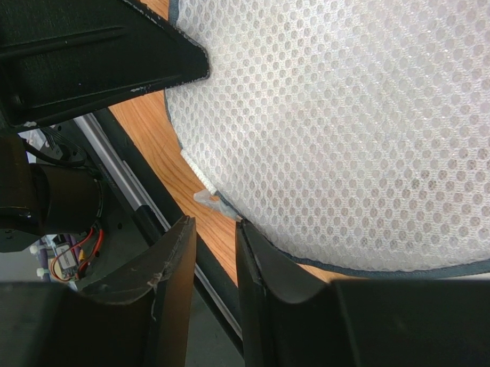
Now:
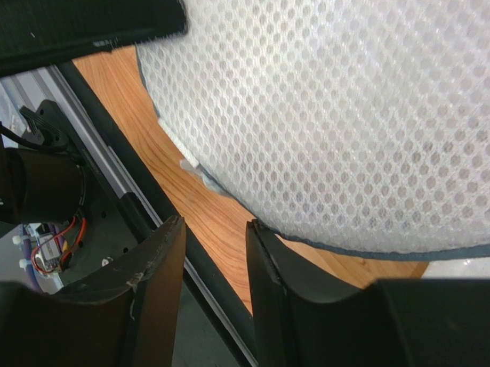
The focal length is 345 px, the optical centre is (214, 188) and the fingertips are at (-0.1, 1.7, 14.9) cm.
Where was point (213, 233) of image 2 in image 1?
[225, 244]
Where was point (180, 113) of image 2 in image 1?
[201, 145]
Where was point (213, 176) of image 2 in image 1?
[230, 202]
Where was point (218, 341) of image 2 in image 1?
[230, 346]
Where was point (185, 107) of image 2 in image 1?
[205, 140]
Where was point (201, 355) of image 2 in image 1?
[213, 359]
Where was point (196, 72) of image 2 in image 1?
[216, 109]
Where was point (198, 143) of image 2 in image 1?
[216, 172]
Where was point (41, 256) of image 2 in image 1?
[58, 265]
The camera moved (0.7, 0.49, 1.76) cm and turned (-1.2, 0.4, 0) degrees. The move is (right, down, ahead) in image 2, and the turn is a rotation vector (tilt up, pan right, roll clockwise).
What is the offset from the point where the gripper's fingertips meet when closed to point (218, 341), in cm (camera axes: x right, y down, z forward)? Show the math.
Match in image 1: (230, 346)
Lens distortion: small
Corrected for the turn = (230, 346) rotated by (1.2, -0.4, 0) degrees = (227, 337)
Disparity in x = 227 - 218 = 9 px, too small to triangulate
Depth ≈ 24.3 cm
Right of the camera = (x - centre x) · depth / focal length = (218 - 214) · 24.3 / 345 = 0.3 cm
Down from the camera = (y - centre y) · depth / focal length = (341 - 188) · 24.3 / 345 = 10.8 cm
From the fingertips = (right, down, depth) - fingertips = (0.3, 10.8, 24.3) - (-0.1, 1.7, 14.9) = (0.4, 9.1, 9.4) cm
Between the fingers? no
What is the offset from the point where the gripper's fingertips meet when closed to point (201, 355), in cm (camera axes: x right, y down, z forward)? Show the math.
Match in image 1: (213, 359)
Lens distortion: small
Corrected for the turn = (213, 359) rotated by (1.2, -0.4, 0) degrees = (211, 350)
Disparity in x = 211 - 201 = 10 px
Pixels from centre = 211 - 214 = -3 px
Depth = (focal length · move right - pixels from centre · move ahead) / disparity = (345 · 0.7 - (-3) · 1.76) / 10 = (241.5 - (-5.28)) / 10 = 246.78 / 10 = 24.7 cm
Right of the camera = (x - centre x) · depth / focal length = (201 - 214) · 24.7 / 345 = -0.9 cm
Down from the camera = (y - centre y) · depth / focal length = (355 - 188) · 24.7 / 345 = 12.0 cm
From the fingertips = (right, down, depth) - fingertips = (-0.9, 12.0, 24.7) - (-0.1, 1.7, 14.9) = (-0.8, 10.3, 9.8) cm
Between the fingers? no
